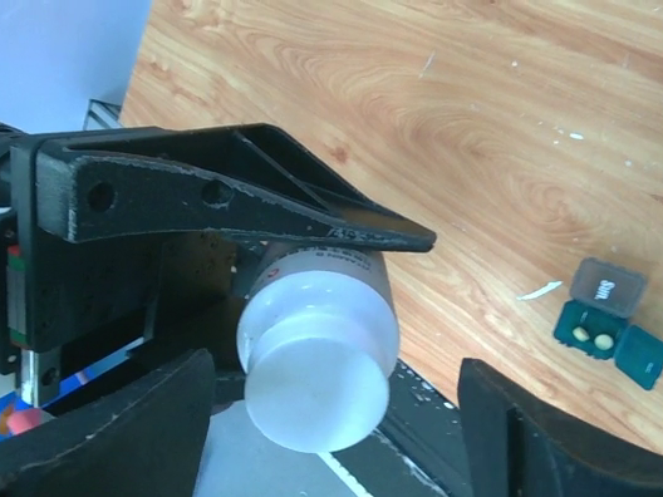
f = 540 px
**Question:** how much left or right till im lined up with the tiny dark-teal container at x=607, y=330
I need it in centimetres. Round it.
**Answer:** 17 centimeters right

**Question:** Teleop check — nudging the hand 30 centimeters forward, would it still be short of the tiny dark-teal container?
**Answer:** no

**Question:** How close are the fingertips to the white cap, distance-wise? I need it in centimetres. Round it.
**Answer:** approximately 1 centimeter

